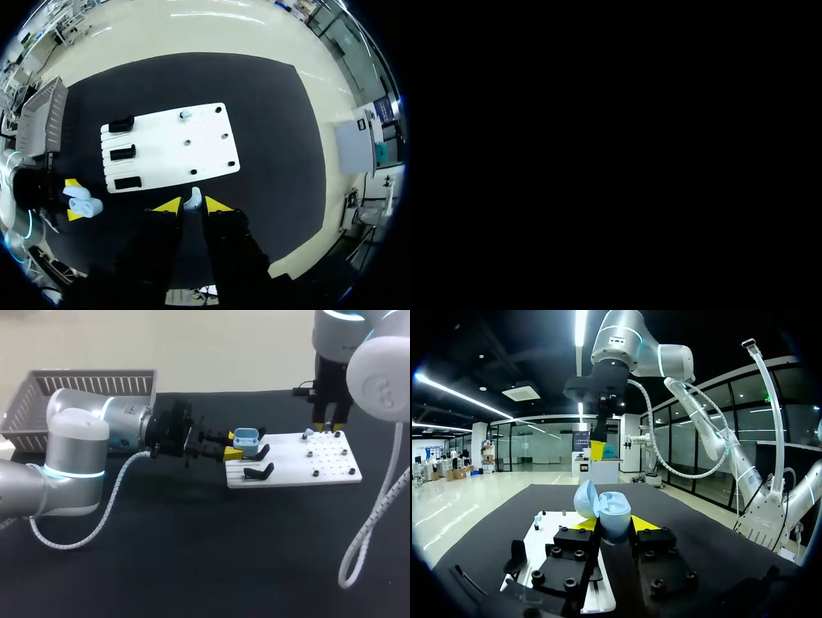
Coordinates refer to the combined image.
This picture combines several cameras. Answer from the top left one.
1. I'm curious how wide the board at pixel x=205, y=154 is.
Probably around 15.7 centimetres.
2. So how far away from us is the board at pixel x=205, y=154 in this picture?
The depth is 27.6 centimetres.
